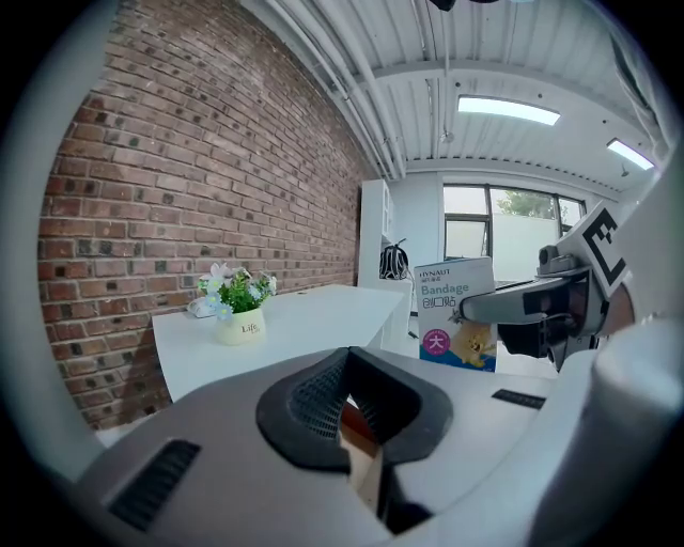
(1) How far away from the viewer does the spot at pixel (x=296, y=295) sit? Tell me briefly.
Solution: Roughly 904 mm from the viewpoint.
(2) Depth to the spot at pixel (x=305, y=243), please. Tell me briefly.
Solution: Depth: 1070 mm.
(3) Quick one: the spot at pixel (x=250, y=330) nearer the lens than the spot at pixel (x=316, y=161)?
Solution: Yes.
